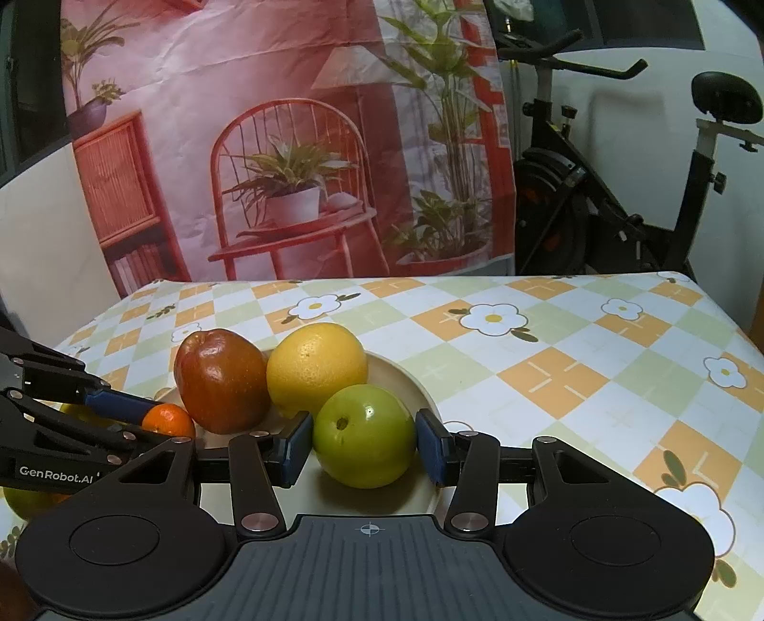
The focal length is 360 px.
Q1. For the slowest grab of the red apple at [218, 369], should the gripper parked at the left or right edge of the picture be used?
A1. right

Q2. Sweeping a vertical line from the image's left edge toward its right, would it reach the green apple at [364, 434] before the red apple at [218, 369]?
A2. no

